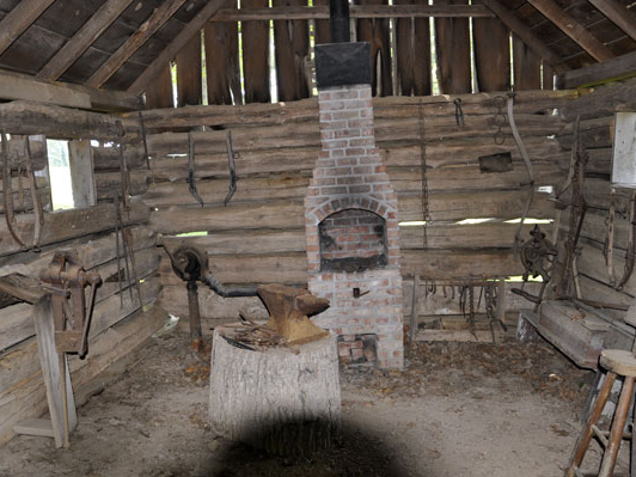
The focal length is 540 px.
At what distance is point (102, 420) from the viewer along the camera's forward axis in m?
5.01

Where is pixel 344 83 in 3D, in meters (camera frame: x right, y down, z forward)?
(0.30, -1.72, 5.93)

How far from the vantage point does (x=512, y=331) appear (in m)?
7.20

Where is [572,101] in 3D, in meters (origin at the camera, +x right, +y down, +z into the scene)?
(3.20, -1.74, 6.84)

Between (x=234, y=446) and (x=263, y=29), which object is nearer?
(x=234, y=446)

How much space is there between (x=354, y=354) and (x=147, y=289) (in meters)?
2.94

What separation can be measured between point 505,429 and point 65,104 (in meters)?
5.37

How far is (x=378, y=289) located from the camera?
6.17 metres

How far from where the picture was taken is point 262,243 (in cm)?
722

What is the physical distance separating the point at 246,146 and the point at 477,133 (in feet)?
9.94

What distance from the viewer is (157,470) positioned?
4211 millimetres

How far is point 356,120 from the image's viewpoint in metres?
6.02

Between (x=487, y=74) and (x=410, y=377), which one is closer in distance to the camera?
(x=410, y=377)

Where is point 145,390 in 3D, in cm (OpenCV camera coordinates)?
(-186, 163, 572)

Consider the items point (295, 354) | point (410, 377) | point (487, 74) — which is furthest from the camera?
point (487, 74)

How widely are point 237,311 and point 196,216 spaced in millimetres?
1415

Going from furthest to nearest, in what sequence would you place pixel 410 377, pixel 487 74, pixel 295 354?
pixel 487 74 → pixel 410 377 → pixel 295 354

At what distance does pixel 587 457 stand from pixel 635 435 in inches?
35.9

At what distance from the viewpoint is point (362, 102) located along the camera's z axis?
19.7ft

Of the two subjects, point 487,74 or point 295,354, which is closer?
point 295,354

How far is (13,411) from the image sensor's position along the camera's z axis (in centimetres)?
459

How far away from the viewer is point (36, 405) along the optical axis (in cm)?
490

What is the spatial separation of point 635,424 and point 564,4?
4353 millimetres
